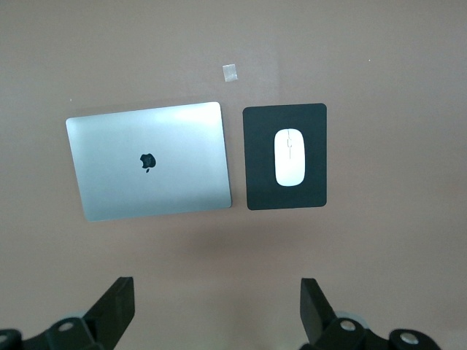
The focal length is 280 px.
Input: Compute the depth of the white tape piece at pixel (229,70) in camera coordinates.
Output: about 53.5 centimetres
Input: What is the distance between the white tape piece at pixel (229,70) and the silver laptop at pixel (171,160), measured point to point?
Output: about 20.5 centimetres
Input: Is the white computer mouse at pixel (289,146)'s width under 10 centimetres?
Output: yep
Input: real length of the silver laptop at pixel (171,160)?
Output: about 30.3 centimetres
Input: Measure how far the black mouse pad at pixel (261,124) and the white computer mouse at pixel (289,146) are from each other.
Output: about 7.0 centimetres
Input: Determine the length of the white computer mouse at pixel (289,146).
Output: about 11.4 centimetres
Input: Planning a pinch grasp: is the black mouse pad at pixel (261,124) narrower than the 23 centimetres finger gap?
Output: yep
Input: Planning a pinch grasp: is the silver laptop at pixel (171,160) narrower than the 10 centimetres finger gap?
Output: nope
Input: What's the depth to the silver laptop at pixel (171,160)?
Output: about 55.4 centimetres
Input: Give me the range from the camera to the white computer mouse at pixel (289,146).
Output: about 55.9 centimetres
